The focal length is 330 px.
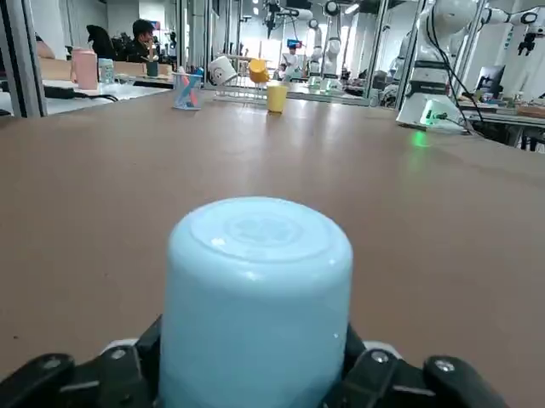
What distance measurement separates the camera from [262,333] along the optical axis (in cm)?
8.5

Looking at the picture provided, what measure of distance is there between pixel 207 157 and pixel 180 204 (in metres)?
0.182

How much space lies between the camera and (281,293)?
8.5 centimetres

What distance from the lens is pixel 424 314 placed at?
0.671ft

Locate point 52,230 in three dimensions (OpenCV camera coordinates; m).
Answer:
(-0.171, 0.017, 0.253)

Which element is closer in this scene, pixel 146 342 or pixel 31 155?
pixel 146 342

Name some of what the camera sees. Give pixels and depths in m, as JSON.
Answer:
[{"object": "cup", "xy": [258, 288], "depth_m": 0.084}]

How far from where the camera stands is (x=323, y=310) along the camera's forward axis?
0.091m

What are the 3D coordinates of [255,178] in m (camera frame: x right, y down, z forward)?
(-0.024, -0.039, 0.425)

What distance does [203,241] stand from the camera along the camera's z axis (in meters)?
0.094

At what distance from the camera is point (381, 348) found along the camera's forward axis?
0.116m

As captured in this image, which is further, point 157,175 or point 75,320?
point 157,175

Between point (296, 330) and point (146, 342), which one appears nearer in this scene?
point (296, 330)

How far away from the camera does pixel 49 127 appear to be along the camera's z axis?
567 mm

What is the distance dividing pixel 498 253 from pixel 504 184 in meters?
0.296

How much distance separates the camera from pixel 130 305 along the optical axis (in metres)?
0.185

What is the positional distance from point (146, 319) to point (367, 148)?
0.597 m

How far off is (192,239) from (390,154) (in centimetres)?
62.0
